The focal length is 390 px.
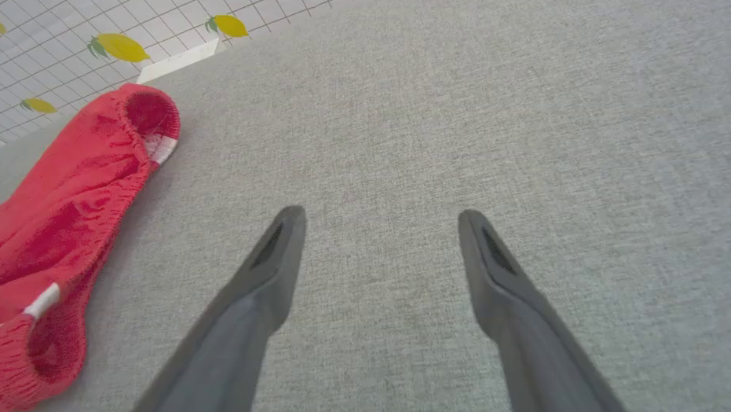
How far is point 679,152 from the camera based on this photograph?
5.80 inches

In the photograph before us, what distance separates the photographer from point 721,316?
0.390 feet

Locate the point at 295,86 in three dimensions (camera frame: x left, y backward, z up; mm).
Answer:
(46, -255, 80)

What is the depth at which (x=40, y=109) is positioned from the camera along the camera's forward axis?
0.973 metres

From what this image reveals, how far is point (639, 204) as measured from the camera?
0.467 feet

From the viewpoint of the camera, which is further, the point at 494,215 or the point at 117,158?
the point at 117,158

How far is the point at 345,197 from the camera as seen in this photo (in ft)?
0.617

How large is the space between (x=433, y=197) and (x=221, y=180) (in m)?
0.128

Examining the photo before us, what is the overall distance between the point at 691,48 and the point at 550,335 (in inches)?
7.18

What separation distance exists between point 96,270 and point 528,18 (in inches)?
11.08

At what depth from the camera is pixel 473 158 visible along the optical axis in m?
0.175

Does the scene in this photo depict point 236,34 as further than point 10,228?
Yes

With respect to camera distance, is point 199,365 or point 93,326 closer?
point 199,365

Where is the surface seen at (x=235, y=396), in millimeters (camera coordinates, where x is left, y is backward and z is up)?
(21, -66, -32)

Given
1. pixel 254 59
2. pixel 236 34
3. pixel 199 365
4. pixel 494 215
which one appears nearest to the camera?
pixel 199 365

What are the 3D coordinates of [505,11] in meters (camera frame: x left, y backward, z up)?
(-0.084, -0.226, 0.117)

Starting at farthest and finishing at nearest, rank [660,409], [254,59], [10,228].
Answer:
[254,59] → [10,228] → [660,409]

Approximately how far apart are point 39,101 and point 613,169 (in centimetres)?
124.6

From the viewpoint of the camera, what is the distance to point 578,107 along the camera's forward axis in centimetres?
17.2

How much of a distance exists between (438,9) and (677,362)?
0.749 feet

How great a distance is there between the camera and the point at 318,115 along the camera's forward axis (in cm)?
22.8

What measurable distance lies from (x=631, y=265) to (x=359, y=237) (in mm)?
103

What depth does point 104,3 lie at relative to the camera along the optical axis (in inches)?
29.38
